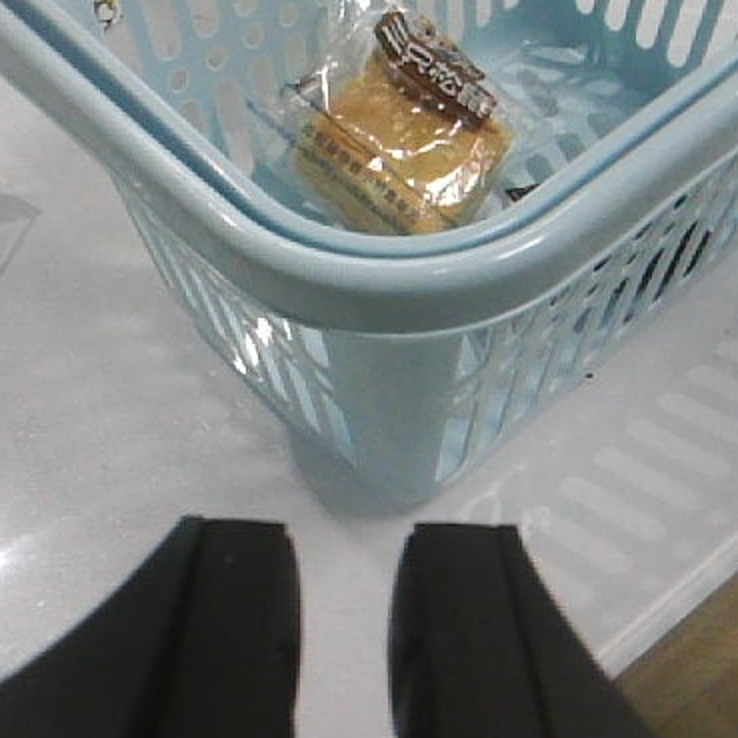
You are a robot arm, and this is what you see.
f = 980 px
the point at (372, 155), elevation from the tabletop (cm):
6.3
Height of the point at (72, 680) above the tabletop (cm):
27.0
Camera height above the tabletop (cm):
35.0
